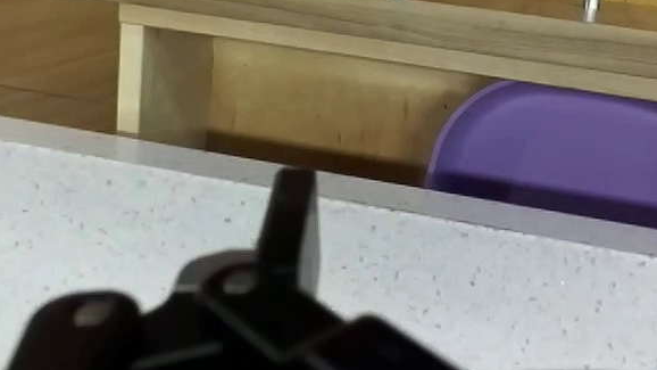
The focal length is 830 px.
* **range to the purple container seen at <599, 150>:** 45.8cm
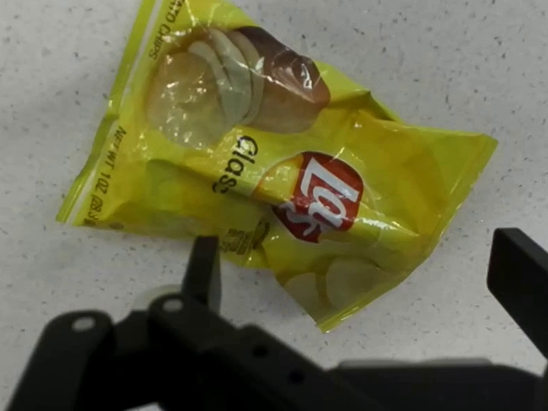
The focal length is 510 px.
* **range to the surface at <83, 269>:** 26.3cm
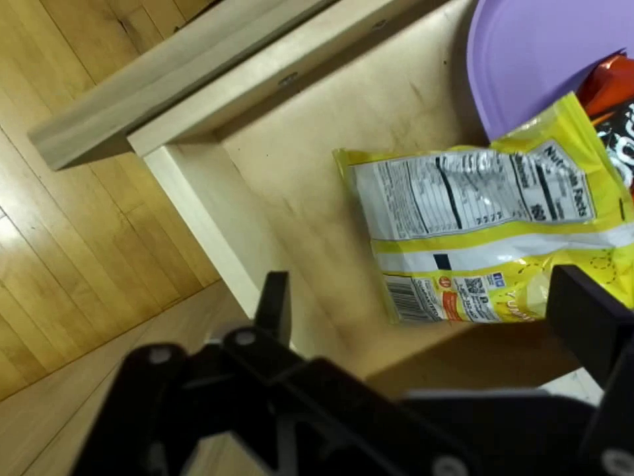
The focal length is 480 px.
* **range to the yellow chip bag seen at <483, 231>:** 25.8cm
